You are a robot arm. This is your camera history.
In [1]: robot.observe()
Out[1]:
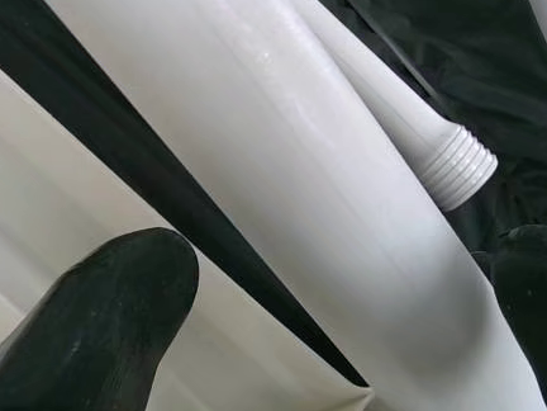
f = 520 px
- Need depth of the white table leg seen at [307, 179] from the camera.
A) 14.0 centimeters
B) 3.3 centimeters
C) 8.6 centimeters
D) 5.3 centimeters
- C
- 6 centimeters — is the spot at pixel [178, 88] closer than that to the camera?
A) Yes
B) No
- B
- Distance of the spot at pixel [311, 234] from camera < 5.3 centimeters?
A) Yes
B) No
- B
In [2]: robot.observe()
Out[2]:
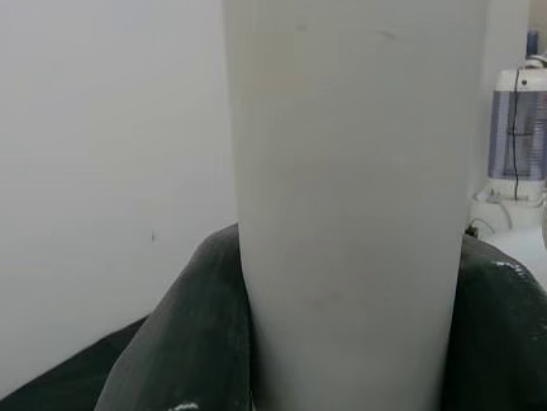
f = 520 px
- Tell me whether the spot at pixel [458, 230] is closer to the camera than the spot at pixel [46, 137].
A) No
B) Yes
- B
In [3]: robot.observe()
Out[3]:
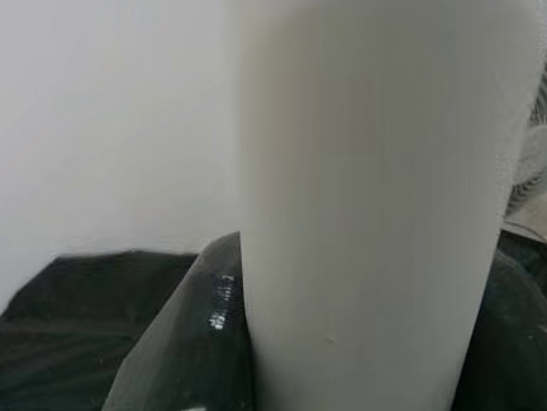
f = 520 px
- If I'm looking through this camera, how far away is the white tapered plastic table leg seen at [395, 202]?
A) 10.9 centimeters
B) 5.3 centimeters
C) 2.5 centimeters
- B
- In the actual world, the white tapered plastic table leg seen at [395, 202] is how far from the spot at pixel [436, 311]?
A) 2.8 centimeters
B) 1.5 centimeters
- B
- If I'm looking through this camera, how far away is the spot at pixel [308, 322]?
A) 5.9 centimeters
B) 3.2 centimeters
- A
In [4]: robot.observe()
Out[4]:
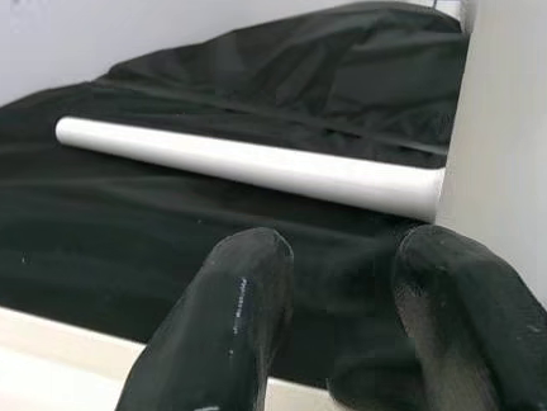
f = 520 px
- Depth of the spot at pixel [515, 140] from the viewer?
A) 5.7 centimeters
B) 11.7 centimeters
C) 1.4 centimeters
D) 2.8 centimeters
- B
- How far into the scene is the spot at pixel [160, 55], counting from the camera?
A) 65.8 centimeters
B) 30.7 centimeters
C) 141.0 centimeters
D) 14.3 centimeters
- A
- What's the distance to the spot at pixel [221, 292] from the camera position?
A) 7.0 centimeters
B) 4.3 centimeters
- A
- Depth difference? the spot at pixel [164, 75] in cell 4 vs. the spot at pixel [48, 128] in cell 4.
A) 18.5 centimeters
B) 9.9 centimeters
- B
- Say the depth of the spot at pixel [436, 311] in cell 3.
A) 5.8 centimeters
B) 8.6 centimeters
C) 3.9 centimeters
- A
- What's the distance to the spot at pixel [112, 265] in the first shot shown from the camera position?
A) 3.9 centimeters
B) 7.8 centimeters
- B
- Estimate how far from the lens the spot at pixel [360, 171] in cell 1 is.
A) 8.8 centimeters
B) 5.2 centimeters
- A
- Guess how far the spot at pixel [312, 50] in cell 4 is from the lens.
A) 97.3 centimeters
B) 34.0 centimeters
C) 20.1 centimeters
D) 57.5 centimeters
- D
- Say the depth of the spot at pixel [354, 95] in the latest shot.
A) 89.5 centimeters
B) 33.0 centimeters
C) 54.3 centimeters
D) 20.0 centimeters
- C
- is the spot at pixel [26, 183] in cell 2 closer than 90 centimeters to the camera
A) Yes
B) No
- A
